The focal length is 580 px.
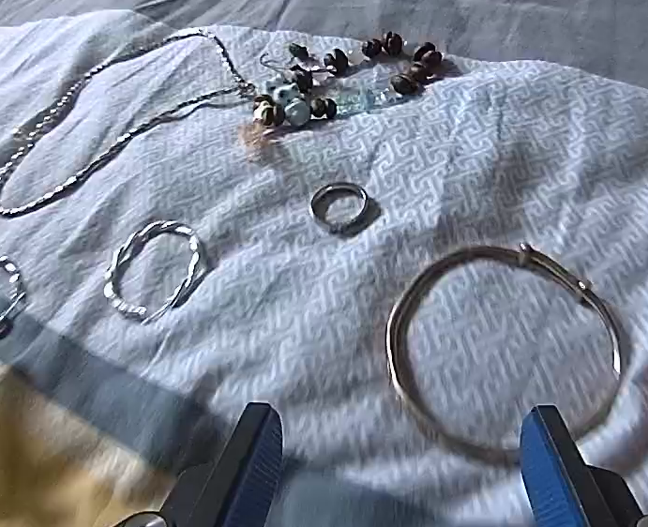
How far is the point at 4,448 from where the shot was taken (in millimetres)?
173

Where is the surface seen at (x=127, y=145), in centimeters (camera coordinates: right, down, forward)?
(-9.1, -5.3, 25.0)

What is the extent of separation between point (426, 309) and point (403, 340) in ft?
0.040

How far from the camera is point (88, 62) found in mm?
309

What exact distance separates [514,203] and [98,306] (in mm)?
151

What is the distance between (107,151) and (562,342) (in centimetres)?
20.8

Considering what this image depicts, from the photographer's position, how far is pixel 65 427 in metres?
0.173

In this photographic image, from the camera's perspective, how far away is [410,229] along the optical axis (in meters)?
0.188

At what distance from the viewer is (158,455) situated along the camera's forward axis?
16.0 cm

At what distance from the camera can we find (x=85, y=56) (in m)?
0.313

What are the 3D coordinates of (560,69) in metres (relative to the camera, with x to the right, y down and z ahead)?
(0.097, -0.082, 0.219)

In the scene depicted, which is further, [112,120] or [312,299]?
[112,120]

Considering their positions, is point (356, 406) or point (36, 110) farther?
point (36, 110)

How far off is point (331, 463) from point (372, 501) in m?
0.015

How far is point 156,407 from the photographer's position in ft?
0.557

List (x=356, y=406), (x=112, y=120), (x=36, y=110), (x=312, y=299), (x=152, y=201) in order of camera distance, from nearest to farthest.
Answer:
(x=356, y=406)
(x=312, y=299)
(x=152, y=201)
(x=112, y=120)
(x=36, y=110)

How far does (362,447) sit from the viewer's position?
0.487ft

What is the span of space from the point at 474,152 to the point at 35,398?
18.1 centimetres

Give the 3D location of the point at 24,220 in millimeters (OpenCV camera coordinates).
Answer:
(-138, -19, 240)

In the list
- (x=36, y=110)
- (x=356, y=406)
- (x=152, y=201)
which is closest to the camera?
(x=356, y=406)

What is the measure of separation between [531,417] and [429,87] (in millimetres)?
160

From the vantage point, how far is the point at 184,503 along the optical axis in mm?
85

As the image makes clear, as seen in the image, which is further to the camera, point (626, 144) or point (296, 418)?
point (626, 144)
